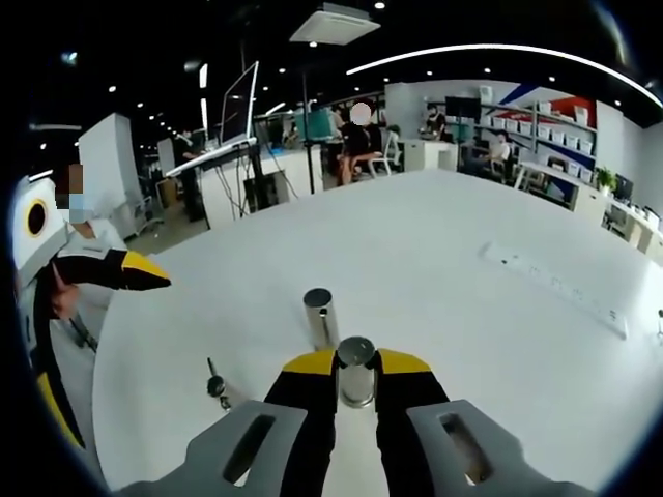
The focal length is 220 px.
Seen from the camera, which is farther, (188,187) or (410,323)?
(188,187)

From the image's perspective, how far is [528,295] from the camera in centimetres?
19.7

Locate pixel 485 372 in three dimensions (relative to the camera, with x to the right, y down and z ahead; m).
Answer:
(0.116, 0.099, 0.135)

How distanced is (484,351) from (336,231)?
0.289 meters

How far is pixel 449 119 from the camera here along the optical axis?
3.333 meters

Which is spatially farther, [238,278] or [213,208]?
[213,208]

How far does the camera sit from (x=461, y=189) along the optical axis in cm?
57.9

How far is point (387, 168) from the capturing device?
2.336m

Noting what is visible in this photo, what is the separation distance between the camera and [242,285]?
10.23 inches

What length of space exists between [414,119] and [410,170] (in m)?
2.721

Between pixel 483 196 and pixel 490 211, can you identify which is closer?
pixel 490 211

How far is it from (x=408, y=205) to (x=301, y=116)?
1563mm

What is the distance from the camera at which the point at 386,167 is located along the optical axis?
2.318 metres

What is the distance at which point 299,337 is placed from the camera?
0.190 meters

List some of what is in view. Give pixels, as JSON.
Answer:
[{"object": "white power strip", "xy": [554, 291]}]

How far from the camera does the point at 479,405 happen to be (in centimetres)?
11.2

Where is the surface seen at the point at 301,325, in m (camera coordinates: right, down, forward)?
(-0.042, 0.070, 0.202)

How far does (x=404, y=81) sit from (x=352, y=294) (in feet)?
21.093
